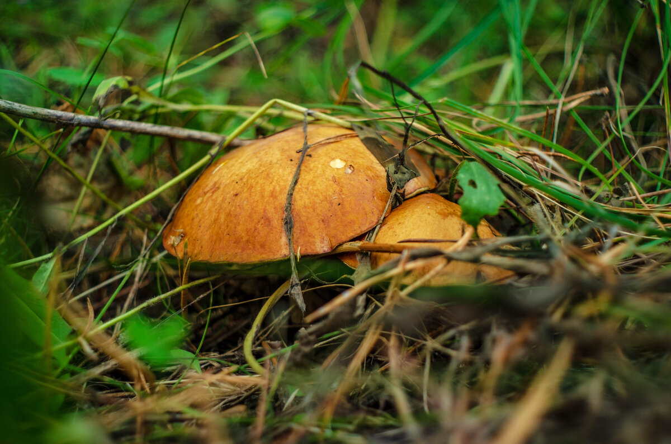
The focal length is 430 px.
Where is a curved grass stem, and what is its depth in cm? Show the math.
Pixel: (258, 324)
Opposite edges: (247, 363), (287, 279)
Size in the image = √((287 − 247)² + (363 − 279)²) = 93 px
True size ≈ 3.1 cm
Depth = focal length × true size / size in the image = 430 × 3.1 / 93 = 14.3 cm
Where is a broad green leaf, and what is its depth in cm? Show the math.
Pixel: (478, 192)
Opposite edges: (473, 162), (479, 223)
Size in the image = √((479 − 473)² + (223 − 162)²) = 61 px
True size ≈ 1.8 cm
Depth = focal length × true size / size in the image = 430 × 1.8 / 61 = 12.7 cm
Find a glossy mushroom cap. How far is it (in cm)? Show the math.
Pixel: (261, 191)
Opposite edges: (163, 233), (423, 161)
Size in the image = √((423 − 163)² + (233 − 161)²) = 270 px
True size ≈ 9.2 cm
Depth = focal length × true size / size in the image = 430 × 9.2 / 270 = 14.7 cm
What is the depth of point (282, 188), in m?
0.145
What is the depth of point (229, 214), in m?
0.145
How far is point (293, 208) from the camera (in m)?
0.140
